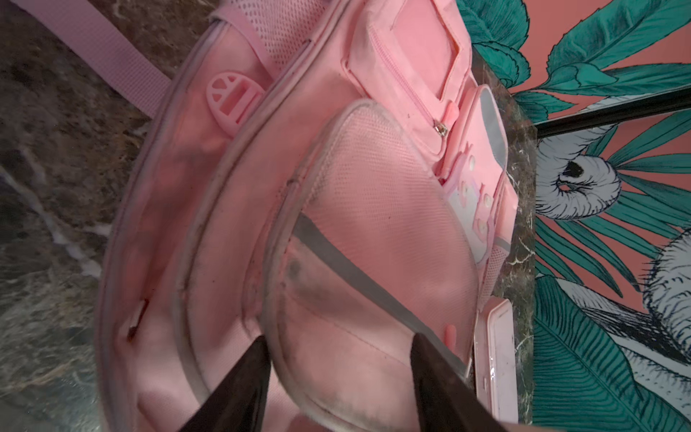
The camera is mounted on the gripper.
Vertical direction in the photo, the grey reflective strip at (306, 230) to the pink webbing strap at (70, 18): up.
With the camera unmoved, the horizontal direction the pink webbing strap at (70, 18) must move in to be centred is right.
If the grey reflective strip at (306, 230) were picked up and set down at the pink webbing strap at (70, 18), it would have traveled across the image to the left.
